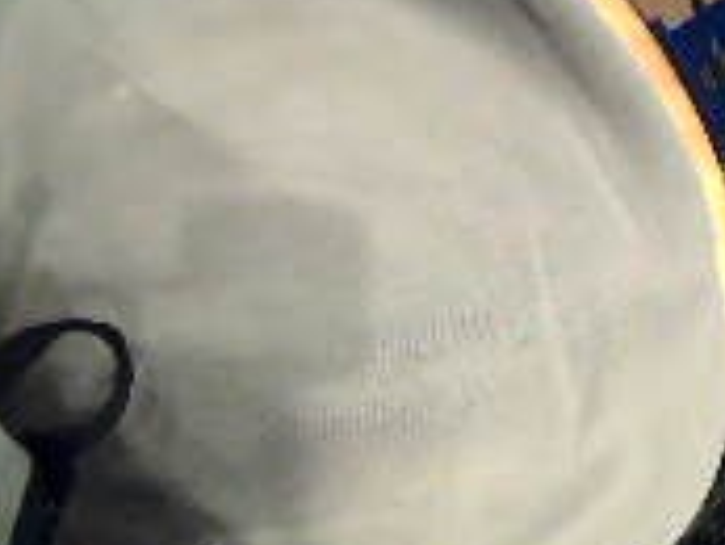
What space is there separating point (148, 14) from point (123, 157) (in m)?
0.051

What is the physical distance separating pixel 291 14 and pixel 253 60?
2.2 cm

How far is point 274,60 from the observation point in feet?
0.248

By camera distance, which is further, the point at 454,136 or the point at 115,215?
the point at 454,136

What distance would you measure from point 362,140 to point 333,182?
0.047ft

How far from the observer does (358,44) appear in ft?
0.269

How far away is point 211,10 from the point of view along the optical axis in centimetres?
7.3

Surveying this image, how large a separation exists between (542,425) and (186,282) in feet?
0.335

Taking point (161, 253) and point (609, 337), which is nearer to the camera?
point (161, 253)

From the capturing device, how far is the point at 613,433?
8.9 cm

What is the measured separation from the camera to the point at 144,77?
0.067 metres

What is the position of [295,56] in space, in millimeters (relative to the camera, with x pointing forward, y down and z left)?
(77, -59, 19)

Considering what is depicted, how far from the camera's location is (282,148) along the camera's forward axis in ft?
0.242

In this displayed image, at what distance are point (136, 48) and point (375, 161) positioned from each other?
0.253ft

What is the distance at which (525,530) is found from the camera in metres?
0.077

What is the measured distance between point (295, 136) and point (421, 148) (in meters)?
0.033

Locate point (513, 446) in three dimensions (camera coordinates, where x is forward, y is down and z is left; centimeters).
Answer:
(7.9, 4.9, -4.2)

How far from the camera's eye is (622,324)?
9.5 cm

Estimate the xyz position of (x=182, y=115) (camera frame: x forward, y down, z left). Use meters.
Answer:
(0.069, -0.039, 0.045)

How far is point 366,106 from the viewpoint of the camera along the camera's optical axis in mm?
80
